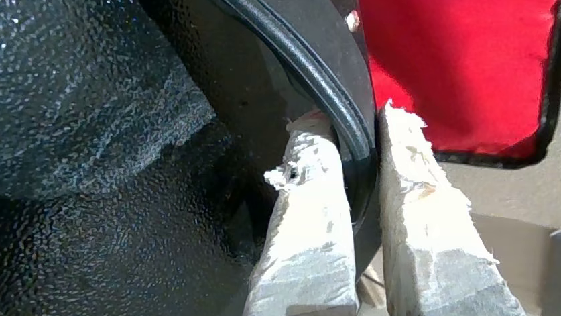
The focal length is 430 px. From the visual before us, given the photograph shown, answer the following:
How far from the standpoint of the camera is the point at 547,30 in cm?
22.1

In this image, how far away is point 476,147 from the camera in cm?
30.8

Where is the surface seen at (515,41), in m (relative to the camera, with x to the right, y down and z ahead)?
(0.135, -0.067, 0.234)

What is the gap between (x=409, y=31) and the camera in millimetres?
252

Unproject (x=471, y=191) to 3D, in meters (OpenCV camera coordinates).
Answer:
(0.162, 0.028, 0.352)

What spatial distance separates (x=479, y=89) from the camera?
0.880 ft

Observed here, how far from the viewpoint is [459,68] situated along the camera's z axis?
26.2cm

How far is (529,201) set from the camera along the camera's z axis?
1.078 ft

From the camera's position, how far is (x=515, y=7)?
8.67 inches

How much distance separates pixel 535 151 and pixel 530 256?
13.8 cm

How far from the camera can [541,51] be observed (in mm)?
231

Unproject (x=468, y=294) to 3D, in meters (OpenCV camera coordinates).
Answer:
(0.033, 0.024, 0.074)

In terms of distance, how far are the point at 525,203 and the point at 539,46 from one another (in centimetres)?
15.4

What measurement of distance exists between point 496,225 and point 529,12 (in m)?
0.212

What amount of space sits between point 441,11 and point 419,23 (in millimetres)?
14

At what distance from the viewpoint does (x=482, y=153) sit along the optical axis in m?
0.311

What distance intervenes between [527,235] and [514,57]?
7.42 inches
